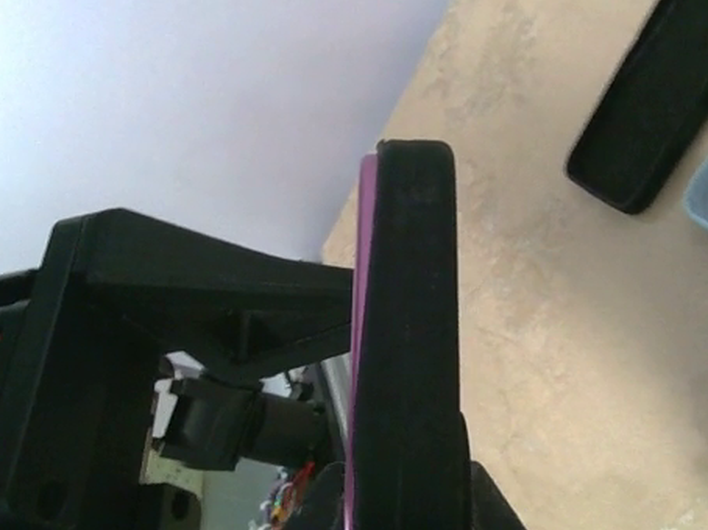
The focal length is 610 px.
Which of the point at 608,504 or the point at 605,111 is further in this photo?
the point at 605,111

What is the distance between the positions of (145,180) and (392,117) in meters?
0.306

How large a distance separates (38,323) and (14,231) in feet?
2.327

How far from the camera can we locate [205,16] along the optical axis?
0.691 m

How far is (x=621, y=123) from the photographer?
33.6 centimetres

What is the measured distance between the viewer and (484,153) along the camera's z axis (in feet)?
1.591

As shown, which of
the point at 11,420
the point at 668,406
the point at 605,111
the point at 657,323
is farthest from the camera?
the point at 605,111

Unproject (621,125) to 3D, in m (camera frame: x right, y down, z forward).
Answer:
(0.151, -0.079, 0.336)

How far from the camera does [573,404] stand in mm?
305

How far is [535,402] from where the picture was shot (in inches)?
13.05

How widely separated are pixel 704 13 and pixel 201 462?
1.516 feet

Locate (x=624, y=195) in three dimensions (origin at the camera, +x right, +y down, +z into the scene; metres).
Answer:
(0.144, -0.037, 0.316)

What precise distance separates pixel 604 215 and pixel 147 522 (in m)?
0.278

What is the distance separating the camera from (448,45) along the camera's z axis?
637 millimetres

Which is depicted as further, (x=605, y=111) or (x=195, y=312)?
(x=605, y=111)

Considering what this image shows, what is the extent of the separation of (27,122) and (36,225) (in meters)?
0.124

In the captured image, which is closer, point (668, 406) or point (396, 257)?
point (396, 257)

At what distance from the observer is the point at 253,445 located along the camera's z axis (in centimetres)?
53.1

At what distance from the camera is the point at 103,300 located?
149mm

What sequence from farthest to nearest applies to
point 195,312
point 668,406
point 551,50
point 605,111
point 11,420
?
point 551,50 > point 605,111 > point 668,406 > point 195,312 > point 11,420

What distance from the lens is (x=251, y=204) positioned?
0.797 m

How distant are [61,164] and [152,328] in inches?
25.78

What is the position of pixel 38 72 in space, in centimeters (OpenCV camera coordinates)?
(-34.0, -20.8, 68.9)
